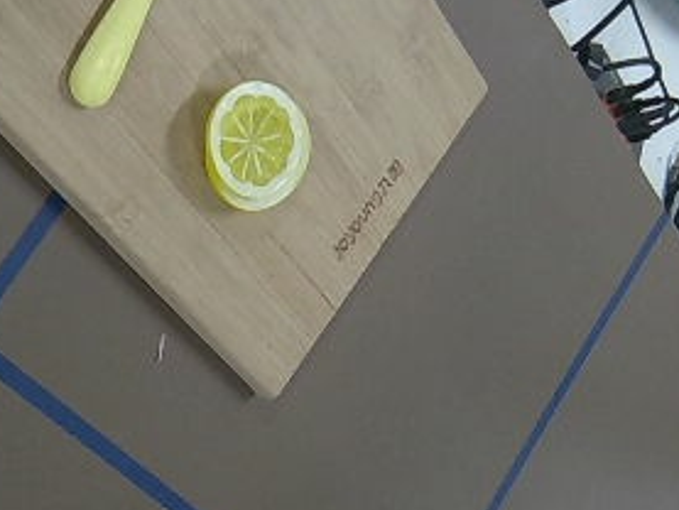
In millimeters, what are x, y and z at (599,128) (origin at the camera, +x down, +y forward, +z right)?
(-86, 816, 178)

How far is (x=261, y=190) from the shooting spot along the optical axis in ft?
1.907

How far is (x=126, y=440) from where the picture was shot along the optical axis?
22.76 inches

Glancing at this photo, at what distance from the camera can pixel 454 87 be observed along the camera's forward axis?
697 millimetres

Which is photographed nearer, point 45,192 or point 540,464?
point 45,192

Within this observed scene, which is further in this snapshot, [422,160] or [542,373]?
[542,373]

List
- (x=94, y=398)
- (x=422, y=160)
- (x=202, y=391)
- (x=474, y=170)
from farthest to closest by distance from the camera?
(x=474, y=170)
(x=422, y=160)
(x=202, y=391)
(x=94, y=398)

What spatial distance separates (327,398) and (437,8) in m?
0.235

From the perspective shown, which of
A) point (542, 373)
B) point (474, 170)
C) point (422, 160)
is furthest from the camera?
point (542, 373)

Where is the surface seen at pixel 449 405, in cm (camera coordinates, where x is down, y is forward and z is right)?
(9.8, 74.2, 7.1)

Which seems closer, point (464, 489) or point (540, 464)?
point (464, 489)

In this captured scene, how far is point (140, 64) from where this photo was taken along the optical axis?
1.801 feet

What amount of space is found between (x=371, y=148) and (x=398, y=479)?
0.212 metres

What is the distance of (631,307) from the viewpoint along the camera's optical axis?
2.837 ft

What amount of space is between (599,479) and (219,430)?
36.4 centimetres

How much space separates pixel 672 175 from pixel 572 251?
29.7 cm

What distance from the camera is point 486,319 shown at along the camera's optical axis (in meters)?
0.758

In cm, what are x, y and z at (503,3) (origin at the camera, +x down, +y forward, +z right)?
(-15.6, 73.6, 10.1)

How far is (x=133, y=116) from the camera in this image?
548 millimetres

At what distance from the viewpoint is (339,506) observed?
2.250ft

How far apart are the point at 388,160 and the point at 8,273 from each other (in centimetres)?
23.8

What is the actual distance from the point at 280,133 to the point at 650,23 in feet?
1.752

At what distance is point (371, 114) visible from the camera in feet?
2.144
